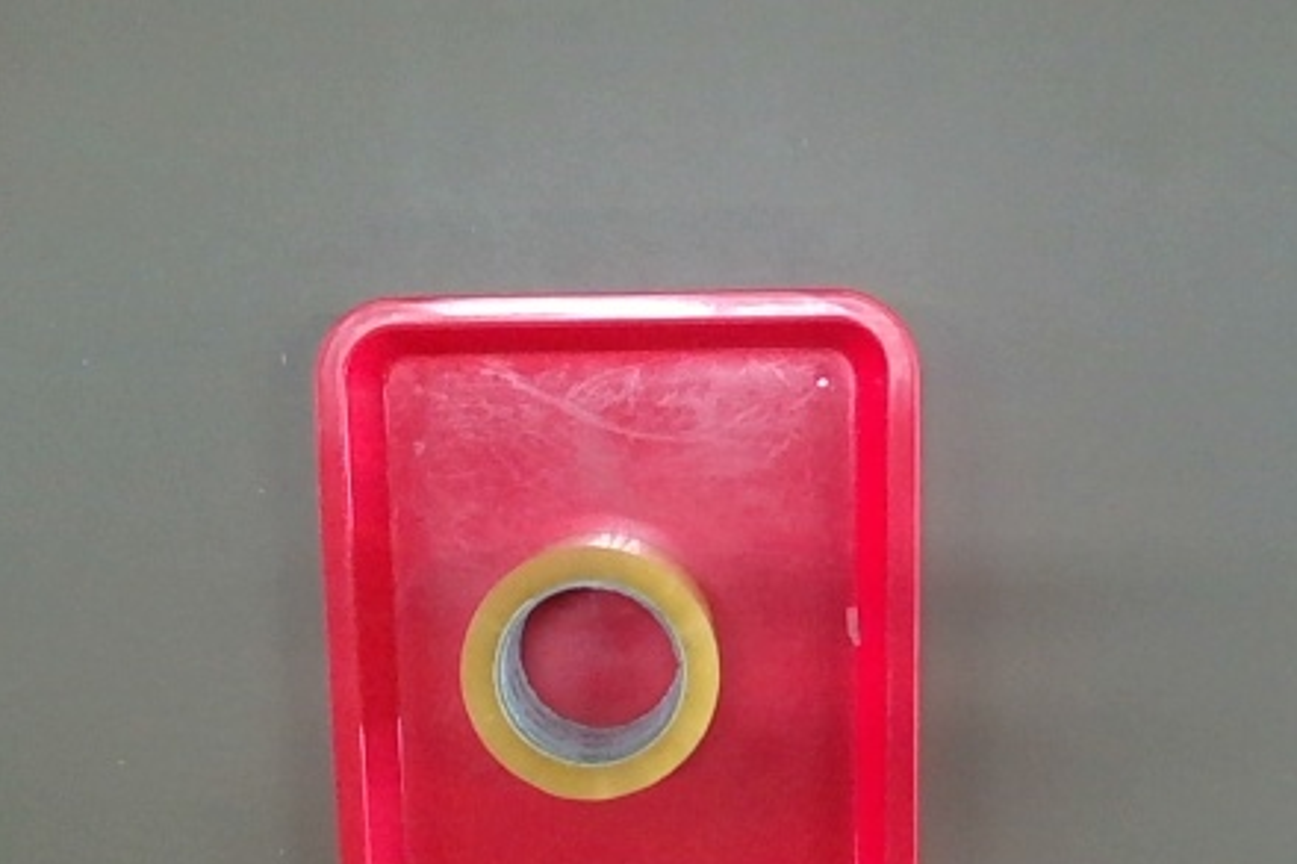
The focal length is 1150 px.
What's the grasp width for the tape at <593, 777>?
1: 3 inches 2: 4 inches
2
For this image, determine the depth of the tray at <785, 841>.
1: 12 inches 2: 22 inches
2
